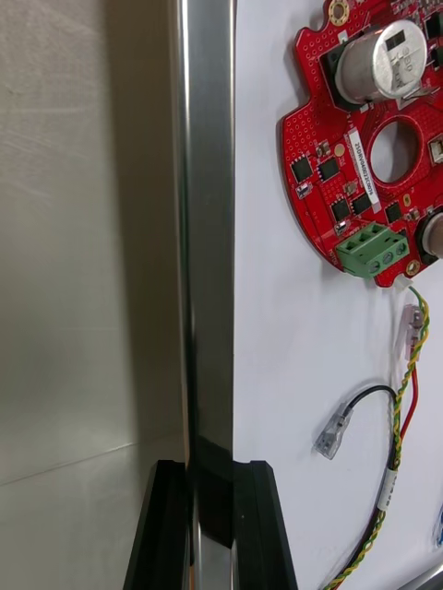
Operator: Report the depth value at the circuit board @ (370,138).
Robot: Approximately 0.119 metres
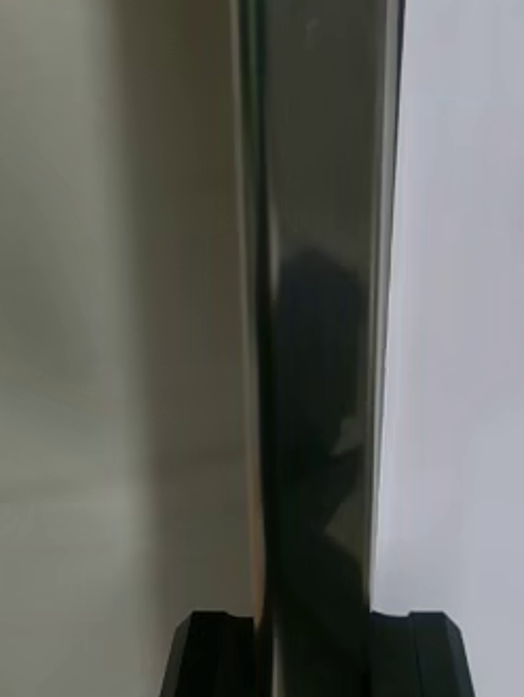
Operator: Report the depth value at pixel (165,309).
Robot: Approximately 0.111 metres
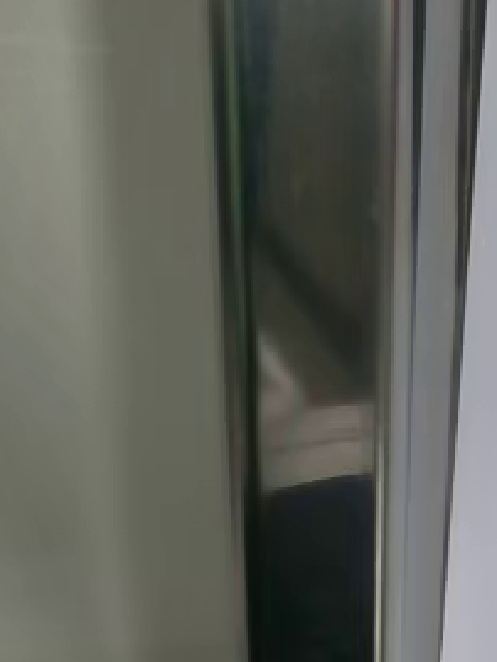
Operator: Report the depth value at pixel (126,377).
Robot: Approximately 0.097 metres
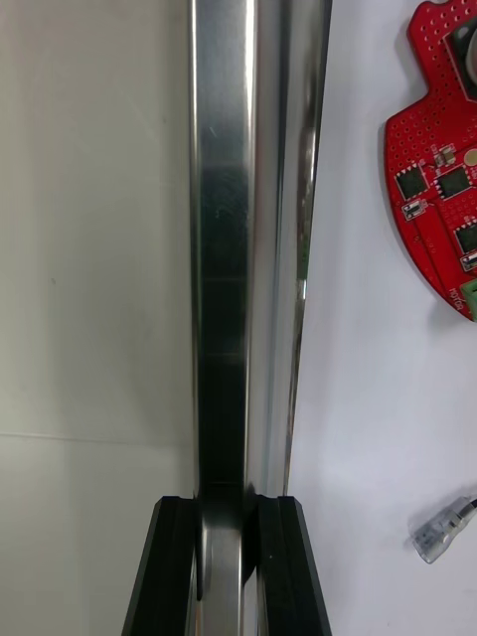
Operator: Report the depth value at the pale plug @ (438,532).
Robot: Approximately 0.119 metres
